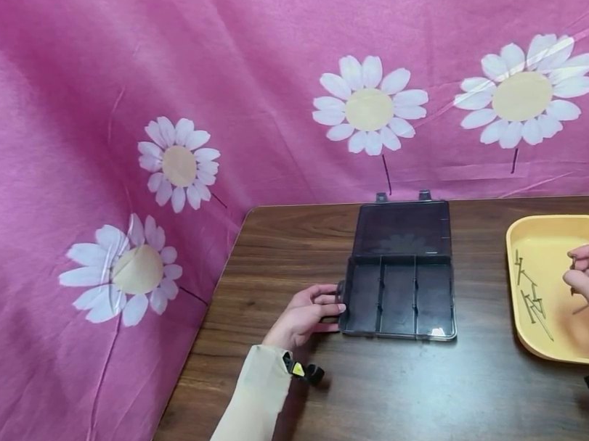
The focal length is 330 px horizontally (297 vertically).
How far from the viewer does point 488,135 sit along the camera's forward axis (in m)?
0.521

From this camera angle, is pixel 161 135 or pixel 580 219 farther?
pixel 161 135

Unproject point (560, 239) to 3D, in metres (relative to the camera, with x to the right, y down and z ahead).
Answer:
(0.408, 0.032, 0.457)

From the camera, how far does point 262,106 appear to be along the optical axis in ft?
1.879

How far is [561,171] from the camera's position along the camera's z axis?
0.521 metres

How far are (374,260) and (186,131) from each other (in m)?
0.426

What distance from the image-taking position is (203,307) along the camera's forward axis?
68.0cm

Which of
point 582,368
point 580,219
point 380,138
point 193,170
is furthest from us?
point 193,170

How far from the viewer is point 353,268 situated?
608 mm

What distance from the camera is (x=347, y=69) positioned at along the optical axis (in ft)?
1.604

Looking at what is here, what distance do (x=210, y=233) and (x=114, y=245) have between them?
0.843ft

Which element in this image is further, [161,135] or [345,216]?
[345,216]

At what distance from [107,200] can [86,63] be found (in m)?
0.194

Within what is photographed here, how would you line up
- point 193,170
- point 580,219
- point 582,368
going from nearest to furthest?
point 582,368
point 580,219
point 193,170

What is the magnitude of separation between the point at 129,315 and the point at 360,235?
1.338ft

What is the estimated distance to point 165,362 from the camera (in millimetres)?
583

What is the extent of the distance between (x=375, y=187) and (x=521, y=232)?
0.292 meters

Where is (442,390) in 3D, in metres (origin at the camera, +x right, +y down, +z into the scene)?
(0.212, 0.273, 0.447)

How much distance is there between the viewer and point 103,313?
487mm

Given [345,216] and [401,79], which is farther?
[345,216]

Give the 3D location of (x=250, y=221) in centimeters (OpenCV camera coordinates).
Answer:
(-9.9, 0.3, 81.2)

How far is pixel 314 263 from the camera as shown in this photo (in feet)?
2.197

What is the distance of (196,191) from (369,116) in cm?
35.8
